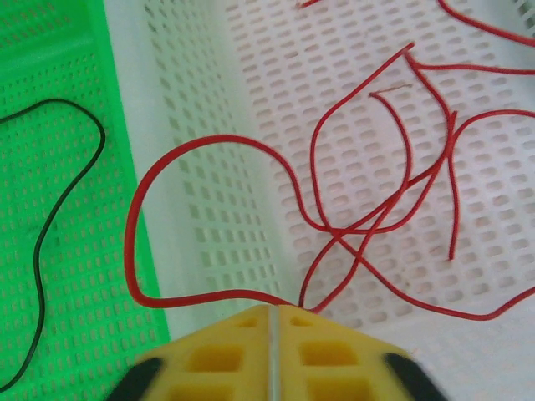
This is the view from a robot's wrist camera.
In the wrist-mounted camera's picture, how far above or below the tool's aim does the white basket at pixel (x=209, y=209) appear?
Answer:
0.1 centimetres up
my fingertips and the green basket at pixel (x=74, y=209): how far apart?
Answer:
20.3 centimetres
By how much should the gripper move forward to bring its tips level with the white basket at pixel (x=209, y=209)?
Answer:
6.8 centimetres
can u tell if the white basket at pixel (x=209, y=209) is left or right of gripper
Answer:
left
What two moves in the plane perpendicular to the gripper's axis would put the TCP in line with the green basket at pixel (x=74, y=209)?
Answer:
14.3 centimetres left; 3.6 centimetres down
